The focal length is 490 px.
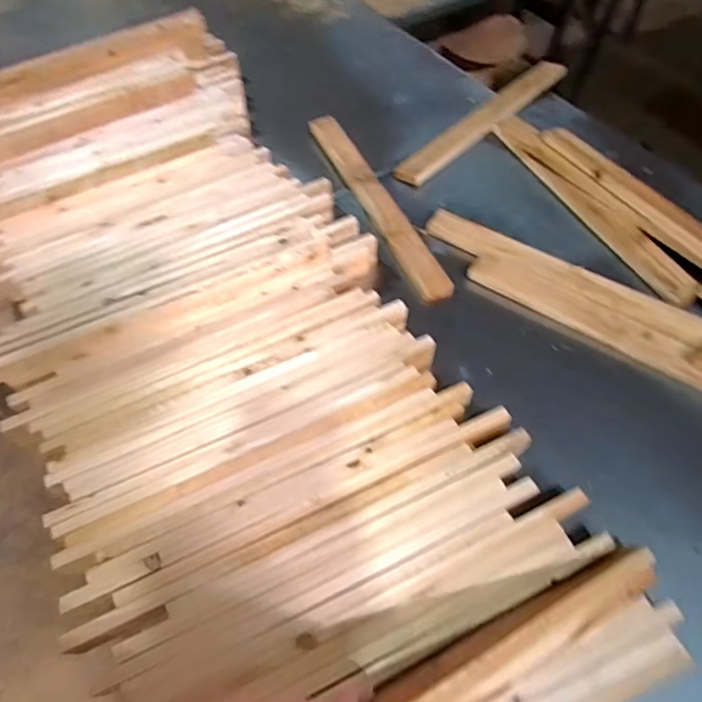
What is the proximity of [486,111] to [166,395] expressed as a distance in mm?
876

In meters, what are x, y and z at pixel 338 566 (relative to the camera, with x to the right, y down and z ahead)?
(-0.014, 0.240, 0.534)

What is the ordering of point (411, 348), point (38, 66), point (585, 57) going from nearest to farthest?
1. point (411, 348)
2. point (38, 66)
3. point (585, 57)

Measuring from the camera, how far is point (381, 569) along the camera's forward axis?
0.54 m

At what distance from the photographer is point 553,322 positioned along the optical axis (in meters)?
0.77

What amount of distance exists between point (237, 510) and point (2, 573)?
47.06 inches

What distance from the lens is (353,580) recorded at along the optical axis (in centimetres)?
52.8

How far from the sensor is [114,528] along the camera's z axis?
0.56 metres

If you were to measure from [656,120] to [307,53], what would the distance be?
1.62m

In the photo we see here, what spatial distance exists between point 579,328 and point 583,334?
1.1 cm

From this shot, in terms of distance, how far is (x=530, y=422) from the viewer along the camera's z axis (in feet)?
2.44

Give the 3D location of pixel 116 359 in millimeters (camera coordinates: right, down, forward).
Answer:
(-344, 14, 696)

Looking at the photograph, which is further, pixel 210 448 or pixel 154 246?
pixel 154 246

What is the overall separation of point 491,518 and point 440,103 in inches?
36.34

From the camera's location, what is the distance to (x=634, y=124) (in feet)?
7.11

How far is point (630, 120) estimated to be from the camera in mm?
2180

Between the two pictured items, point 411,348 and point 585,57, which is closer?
point 411,348

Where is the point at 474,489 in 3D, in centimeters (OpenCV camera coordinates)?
(14.5, 16.5, 58.3)

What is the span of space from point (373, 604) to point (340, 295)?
0.43 m

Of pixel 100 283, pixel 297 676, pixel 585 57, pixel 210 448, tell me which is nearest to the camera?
pixel 297 676

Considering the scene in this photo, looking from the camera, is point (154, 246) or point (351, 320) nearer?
point (351, 320)

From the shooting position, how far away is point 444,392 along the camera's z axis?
65.7 centimetres

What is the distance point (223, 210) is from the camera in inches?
34.24
